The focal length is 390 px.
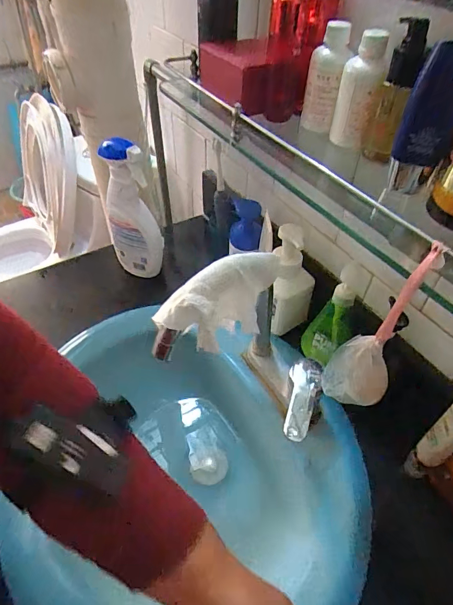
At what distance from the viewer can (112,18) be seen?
561 mm

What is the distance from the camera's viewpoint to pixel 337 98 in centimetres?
40.9

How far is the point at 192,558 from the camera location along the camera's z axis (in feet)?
0.883

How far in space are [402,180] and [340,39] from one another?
16.4cm

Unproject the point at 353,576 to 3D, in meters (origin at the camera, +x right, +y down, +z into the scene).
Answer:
(0.133, 0.288, 0.410)

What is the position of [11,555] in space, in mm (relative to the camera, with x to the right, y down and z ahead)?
(-229, 269, 414)

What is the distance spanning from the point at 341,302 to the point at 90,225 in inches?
36.42

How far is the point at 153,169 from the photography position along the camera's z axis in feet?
3.066

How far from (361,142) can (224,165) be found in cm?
38.4

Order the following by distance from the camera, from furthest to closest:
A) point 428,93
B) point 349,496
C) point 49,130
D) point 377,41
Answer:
point 49,130
point 349,496
point 377,41
point 428,93

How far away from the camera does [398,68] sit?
351 mm

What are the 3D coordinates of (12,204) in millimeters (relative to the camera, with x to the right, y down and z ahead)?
(-1009, -465, 1835)

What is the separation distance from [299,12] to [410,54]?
4.90 inches

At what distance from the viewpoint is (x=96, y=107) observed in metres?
0.804

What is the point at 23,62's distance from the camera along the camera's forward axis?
1.483 meters

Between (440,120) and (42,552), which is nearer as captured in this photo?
(440,120)

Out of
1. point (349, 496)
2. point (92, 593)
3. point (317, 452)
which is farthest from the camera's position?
point (317, 452)

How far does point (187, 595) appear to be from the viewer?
0.869 ft

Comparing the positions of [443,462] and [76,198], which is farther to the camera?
[76,198]

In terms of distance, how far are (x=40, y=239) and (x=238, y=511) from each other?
110.0 cm

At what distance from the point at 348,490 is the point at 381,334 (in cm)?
22.6

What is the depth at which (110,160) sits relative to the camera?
0.561m

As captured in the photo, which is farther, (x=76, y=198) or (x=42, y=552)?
(x=76, y=198)
